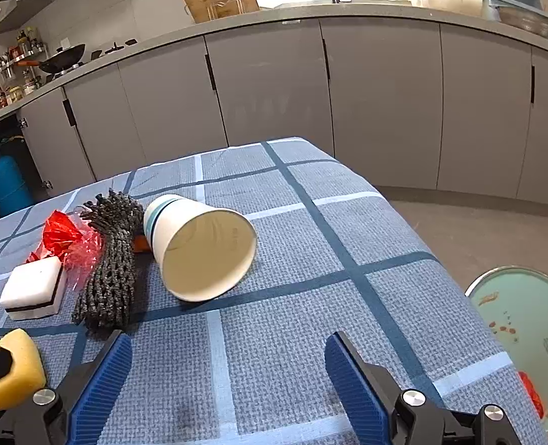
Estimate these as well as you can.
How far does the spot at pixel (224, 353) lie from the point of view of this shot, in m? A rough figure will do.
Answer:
0.17 m.
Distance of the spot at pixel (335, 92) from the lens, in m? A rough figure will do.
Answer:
1.02 m.
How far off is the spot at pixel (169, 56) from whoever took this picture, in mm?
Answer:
1048 mm.
